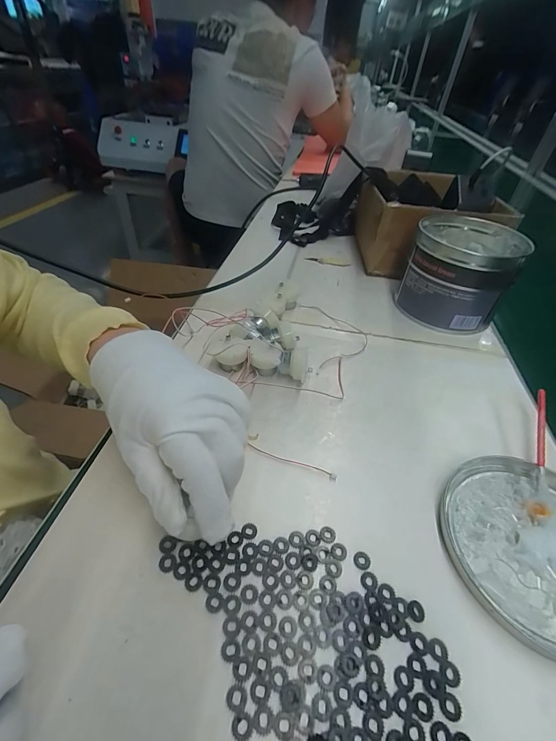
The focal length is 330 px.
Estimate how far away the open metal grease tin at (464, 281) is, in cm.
42.9
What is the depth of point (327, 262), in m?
0.533
